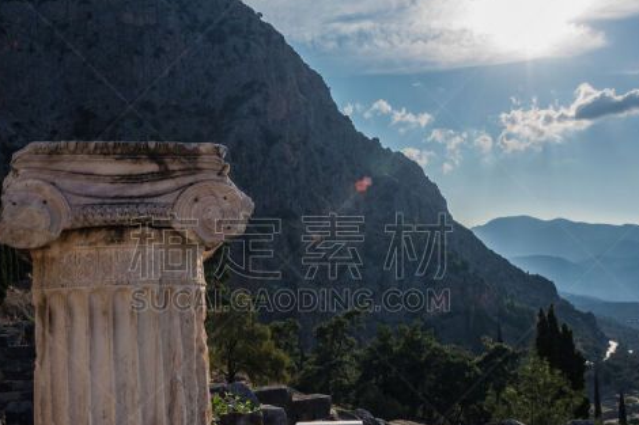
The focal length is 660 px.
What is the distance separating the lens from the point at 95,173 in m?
3.42

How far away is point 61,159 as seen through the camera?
3.37m

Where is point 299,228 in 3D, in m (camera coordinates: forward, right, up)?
(78.88, -2.41, -2.04)

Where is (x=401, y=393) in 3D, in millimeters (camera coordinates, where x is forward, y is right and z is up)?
(30972, 3904, -8626)

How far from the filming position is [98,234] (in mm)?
3338

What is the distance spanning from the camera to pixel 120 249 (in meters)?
3.37

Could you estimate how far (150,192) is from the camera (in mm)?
3500

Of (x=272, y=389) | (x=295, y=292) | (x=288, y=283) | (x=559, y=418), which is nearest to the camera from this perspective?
(x=272, y=389)

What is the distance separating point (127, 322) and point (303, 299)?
65841 mm

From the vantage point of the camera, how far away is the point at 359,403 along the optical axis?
98.7 feet

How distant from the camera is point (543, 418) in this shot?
2466cm

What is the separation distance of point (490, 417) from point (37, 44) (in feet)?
215

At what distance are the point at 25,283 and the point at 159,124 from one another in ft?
150

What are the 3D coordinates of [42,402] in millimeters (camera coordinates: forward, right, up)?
(3301, -1441, -990)

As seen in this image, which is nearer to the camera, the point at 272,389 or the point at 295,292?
the point at 272,389

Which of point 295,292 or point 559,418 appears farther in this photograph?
point 295,292

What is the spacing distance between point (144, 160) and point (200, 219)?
16.8 inches

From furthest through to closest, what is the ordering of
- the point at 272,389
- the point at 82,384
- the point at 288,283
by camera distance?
the point at 288,283
the point at 272,389
the point at 82,384

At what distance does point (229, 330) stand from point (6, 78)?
187ft

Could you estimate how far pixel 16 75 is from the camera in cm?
7132

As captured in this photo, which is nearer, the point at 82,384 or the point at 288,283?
the point at 82,384

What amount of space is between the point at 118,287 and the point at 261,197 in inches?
2945

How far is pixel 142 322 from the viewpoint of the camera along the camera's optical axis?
130 inches
